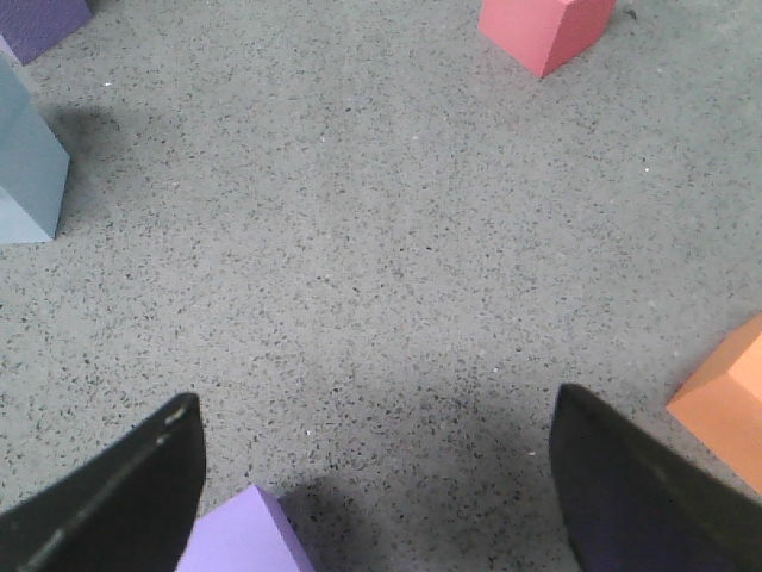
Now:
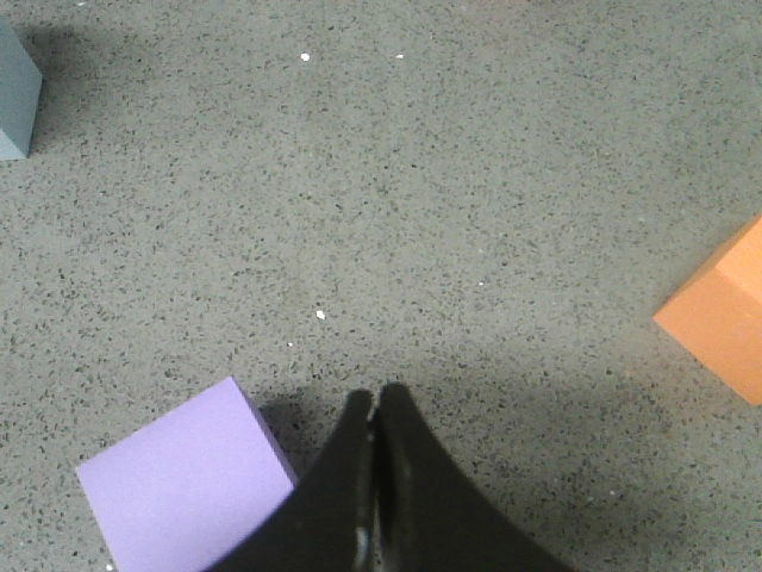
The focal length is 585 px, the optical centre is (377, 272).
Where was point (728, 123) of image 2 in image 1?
[736, 206]
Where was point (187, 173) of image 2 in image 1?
[209, 256]
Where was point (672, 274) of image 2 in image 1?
[683, 362]
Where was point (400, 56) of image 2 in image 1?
[415, 137]
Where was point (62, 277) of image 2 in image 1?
[87, 362]
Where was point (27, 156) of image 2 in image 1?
[54, 239]
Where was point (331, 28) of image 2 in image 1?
[348, 109]
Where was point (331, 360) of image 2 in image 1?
[348, 449]
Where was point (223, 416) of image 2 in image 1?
[246, 526]
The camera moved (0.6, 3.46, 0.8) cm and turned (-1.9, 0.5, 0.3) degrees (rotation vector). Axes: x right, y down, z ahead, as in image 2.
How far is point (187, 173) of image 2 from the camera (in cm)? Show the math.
Same point in image 1: (209, 256)
Lens distortion: small
Corrected for the turn = (209, 256) rotated by (1.9, -0.5, -0.3) degrees = (203, 237)
Parallax in y = 237 - 173 = 64 px
Pixels from centre = 237 - 272 = -35 px
Depth = (focal length · move down - pixels from centre · move ahead) / parallax = (585 · 3.46 - (-35) · 0.8) / 64 = (2024.1 - (-28)) / 64 = 2052.1 / 64 = 32.1 cm
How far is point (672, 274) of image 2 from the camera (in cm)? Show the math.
Same point in image 1: (683, 362)
Lens distortion: small
Corrected for the turn = (683, 362) rotated by (1.9, -0.5, -0.3) degrees = (676, 340)
Parallax in y = 340 - 274 = 66 px
Pixels from centre = 340 - 272 = 68 px
Depth = (focal length · move down - pixels from centre · move ahead) / parallax = (585 · 3.46 - 68 · 0.8) / 66 = (2024.1 - 54.4) / 66 = 1969.7 / 66 = 29.8 cm
